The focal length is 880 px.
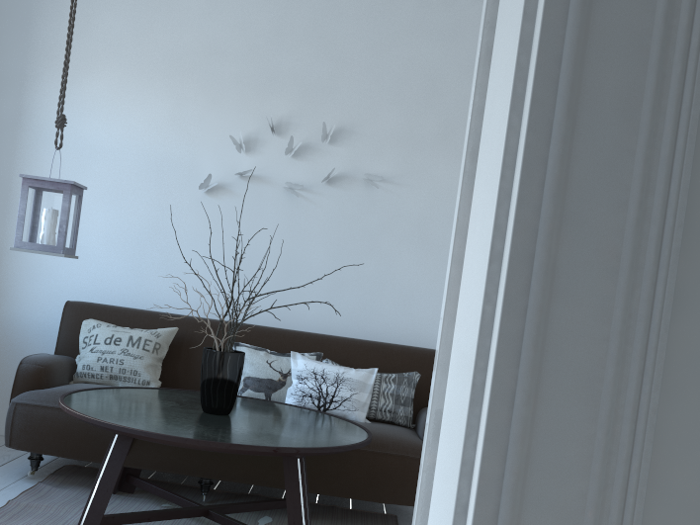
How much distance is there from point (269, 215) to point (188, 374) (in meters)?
1.01

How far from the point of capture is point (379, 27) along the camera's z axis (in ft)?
16.4

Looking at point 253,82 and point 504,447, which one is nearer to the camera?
point 504,447

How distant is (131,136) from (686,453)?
14.5 ft

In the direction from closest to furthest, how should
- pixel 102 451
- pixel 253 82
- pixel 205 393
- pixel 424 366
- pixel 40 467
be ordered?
pixel 205 393 → pixel 102 451 → pixel 40 467 → pixel 424 366 → pixel 253 82

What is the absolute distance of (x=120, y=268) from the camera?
4962 mm

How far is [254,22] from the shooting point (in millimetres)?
5011

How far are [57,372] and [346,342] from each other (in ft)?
4.93

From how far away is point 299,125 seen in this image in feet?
16.4

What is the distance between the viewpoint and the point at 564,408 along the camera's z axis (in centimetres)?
93

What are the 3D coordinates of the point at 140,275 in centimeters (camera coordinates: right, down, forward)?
(-119, 7, 496)

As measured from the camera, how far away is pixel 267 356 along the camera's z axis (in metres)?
4.48

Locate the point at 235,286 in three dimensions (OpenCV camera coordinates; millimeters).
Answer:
(-650, 135, 4960)

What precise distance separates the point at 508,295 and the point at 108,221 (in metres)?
4.33

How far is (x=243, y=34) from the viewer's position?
5.01 m

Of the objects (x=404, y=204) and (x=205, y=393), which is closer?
(x=205, y=393)

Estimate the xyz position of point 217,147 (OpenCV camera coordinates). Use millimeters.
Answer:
(-756, -649, 4987)

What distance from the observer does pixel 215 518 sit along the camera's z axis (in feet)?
11.7

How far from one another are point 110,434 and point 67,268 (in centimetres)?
137

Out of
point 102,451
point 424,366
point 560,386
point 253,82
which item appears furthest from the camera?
point 253,82

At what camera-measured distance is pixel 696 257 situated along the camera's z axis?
99 cm

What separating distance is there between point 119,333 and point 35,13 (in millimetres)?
1947
